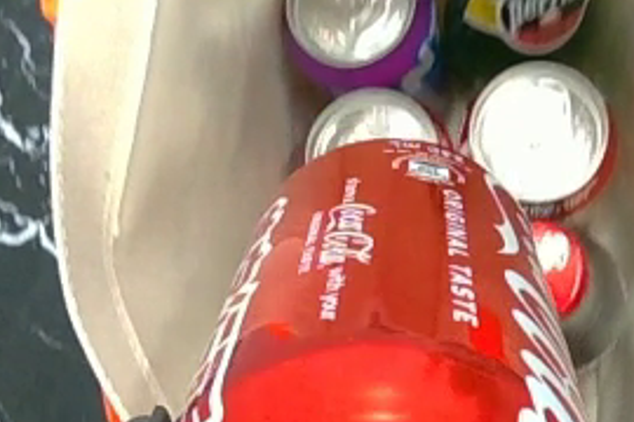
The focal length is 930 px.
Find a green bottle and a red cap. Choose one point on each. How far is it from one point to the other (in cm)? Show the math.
Green bottle: at (517, 3), depth ~ 35.4 cm
Red cap: at (560, 249), depth ~ 34.8 cm
Offset across the image ~ 9.7 cm
Depth offset = 35.4 - 34.8 = 0.6 cm
Distance = sqrt(offset across the image**2 + depth offset**2) = sqrt(9.7**2 + 0.6**2) = 9.7 cm
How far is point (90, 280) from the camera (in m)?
0.255
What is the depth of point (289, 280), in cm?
13.0
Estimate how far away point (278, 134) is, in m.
0.404
